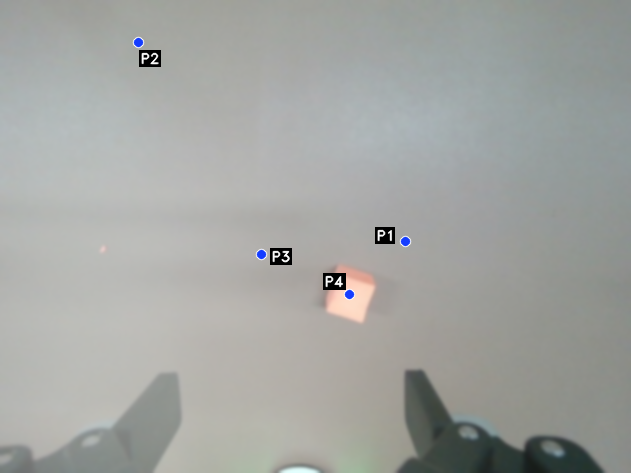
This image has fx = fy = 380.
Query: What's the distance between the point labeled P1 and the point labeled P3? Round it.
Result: 24 centimetres
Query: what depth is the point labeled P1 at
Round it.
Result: 62 centimetres
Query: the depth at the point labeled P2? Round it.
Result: 58 centimetres
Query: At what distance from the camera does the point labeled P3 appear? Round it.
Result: 63 centimetres
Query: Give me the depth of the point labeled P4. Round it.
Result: 58 centimetres
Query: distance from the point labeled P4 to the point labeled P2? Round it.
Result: 50 centimetres
